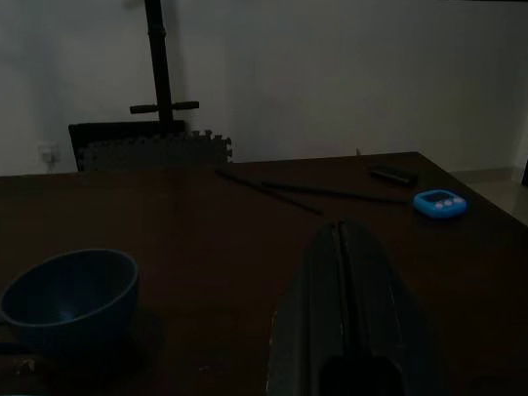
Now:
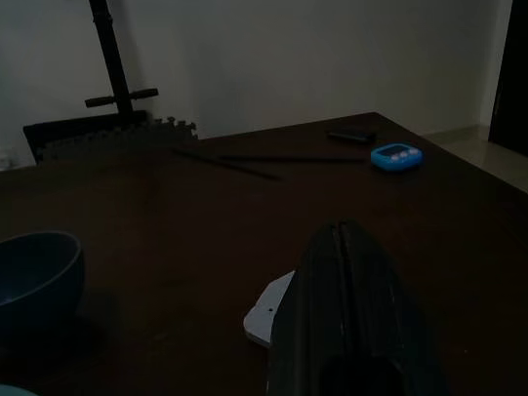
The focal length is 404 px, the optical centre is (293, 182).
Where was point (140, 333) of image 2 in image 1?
[184, 361]
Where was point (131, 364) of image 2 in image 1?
[175, 393]
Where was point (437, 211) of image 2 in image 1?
[482, 267]
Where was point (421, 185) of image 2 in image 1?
[464, 237]
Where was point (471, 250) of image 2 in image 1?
[518, 315]
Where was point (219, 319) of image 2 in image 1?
[261, 357]
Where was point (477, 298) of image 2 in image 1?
[525, 371]
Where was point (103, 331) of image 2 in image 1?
[149, 354]
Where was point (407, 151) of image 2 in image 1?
[451, 200]
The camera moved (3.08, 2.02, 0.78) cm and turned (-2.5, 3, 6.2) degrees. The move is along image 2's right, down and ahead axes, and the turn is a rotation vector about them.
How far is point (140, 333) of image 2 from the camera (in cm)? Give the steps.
Same point in image 1: (184, 361)
Lens distortion: small
With the camera's turn undone = (184, 361) rotated by (2.5, -3, -6.2) degrees = (182, 354)
Disparity in x = 182 - 140 = 42 px
Pixels from centre = 182 - 293 = -111 px
Depth = (focal length * move right - pixels from centre * move ahead) / disparity = (404 * 3.08 - (-111) * 0.78) / 42 = (1244.32 - (-86.58)) / 42 = 1330.9 / 42 = 31.7 cm
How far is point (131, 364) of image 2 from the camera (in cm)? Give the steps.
Same point in image 1: (175, 393)
Lens distortion: small
With the camera's turn undone = (175, 393) rotated by (2.5, -3, -6.2) degrees = (177, 387)
Disparity in x = 177 - 131 = 46 px
Pixels from centre = 177 - 293 = -116 px
Depth = (focal length * move right - pixels from centre * move ahead) / disparity = (404 * 3.08 - (-116) * 0.78) / 46 = (1244.32 - (-90.48)) / 46 = 1334.8 / 46 = 29.0 cm
